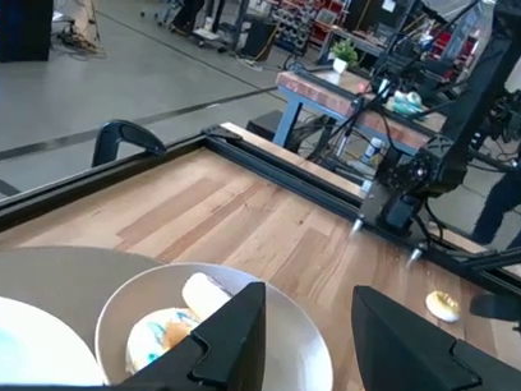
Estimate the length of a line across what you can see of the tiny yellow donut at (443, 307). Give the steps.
True span ≈ 4.9 cm
Opposite edges: (430, 294), (456, 320)
Apparent span = √((456 - 430)² + (320 - 294)²) = 37 px
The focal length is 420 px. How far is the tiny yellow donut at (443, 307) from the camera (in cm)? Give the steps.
Distance = focal length · true span / apparent span = 420 · 4.9 / 37 = 55.6 cm
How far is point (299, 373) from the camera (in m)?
0.374
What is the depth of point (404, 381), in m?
0.075
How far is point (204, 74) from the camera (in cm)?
507.7
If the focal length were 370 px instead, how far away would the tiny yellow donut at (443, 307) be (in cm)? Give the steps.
Distance = focal length · true span / apparent span = 370 · 4.9 / 37 = 49.0 cm
